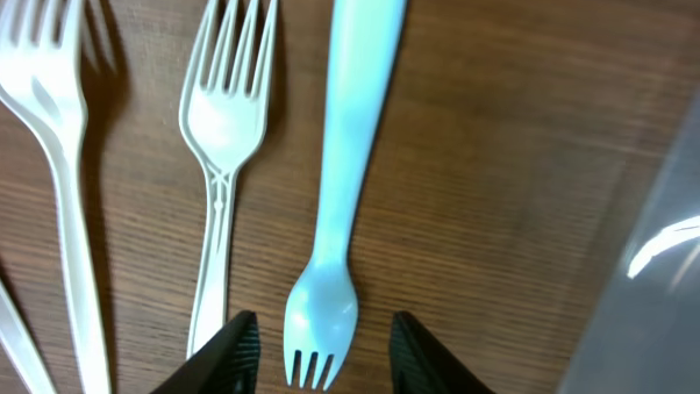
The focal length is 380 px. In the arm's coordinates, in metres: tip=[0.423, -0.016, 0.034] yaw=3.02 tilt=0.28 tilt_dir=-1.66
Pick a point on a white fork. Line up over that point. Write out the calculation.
White fork: pixel (31, 64)
Going straight down, the gripper lands at: (326, 271)
Error right in the image: about -0.091 m
Error up in the image: about 0.068 m
Image right, in the arm's axes = (cos(yaw), sin(yaw)) = (cos(3.02), sin(3.02)) = (-0.993, 0.121)
Image up, in the arm's axes = (-sin(yaw), cos(yaw)) = (-0.121, -0.993)
Move = error right * image right + error up * image up = -0.091 * (-0.993, 0.121) + 0.068 * (-0.121, -0.993) = (0.082, -0.079) m
Goal = tip + move = (0.423, -0.016) + (0.082, -0.079) = (0.505, -0.095) m
Length of the move = sqrt(0.082^2 + (-0.079)^2) = 0.114 m
Lined up already (within 0.02 m)? 0.114 >= 0.02, so no
